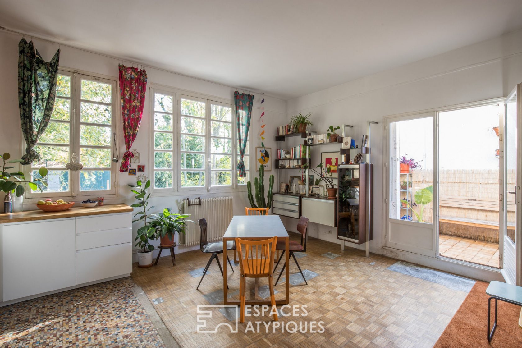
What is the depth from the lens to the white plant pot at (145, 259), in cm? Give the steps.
Edge pixels: (141, 250), (141, 267)
Actual size across the view ≈ 27.3 cm
Size in pixels = 267 - 250 = 17 px
Focal length ≈ 240 px
Depth = focal length · actual size / size in pixels = 240 · 27.3 / 17 = 385.4 cm
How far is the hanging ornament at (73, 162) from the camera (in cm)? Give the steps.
Edge pixels: (72, 154), (82, 169)
Actual size across the view ≈ 24.3 cm
Size in pixels = √((82 - 72)² + (169 - 154)²) = 18 px
Depth = focal length · actual size / size in pixels = 240 · 24.3 / 18 = 324.0 cm
